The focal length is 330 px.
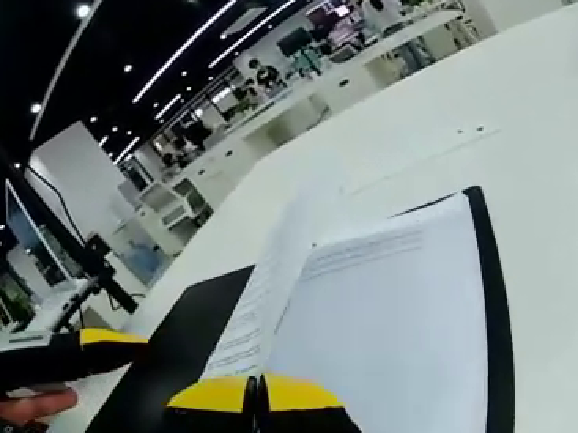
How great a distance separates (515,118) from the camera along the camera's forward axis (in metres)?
0.345

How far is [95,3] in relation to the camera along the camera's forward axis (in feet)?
7.296

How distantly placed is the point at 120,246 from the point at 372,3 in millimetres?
4665

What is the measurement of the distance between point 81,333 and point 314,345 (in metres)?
0.176

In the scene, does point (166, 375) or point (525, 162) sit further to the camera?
point (166, 375)

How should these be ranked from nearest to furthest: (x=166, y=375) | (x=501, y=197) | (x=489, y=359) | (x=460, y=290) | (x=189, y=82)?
1. (x=489, y=359)
2. (x=460, y=290)
3. (x=501, y=197)
4. (x=166, y=375)
5. (x=189, y=82)

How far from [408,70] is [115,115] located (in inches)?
185.04

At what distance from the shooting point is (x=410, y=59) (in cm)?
388.7

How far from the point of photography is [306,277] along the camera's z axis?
1.130ft

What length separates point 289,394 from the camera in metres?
0.091

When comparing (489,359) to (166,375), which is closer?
(489,359)

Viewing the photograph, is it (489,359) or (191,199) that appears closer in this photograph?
(489,359)

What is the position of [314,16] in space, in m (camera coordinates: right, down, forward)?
(0.463, -3.031, 4.404)

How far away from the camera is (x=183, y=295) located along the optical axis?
0.548 meters

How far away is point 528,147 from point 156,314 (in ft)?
2.037

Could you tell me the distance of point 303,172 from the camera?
0.721m

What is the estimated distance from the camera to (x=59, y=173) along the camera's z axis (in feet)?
12.590

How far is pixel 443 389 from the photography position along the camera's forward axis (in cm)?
15.2

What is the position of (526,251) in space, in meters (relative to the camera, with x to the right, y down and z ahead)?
(0.178, 0.022, 0.200)

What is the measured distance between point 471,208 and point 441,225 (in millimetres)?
37

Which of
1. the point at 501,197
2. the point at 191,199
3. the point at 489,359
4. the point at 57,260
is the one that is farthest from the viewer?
the point at 191,199

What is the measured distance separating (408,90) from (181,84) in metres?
5.634

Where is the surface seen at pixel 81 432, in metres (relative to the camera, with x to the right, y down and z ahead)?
(-0.291, 0.313, 0.335)
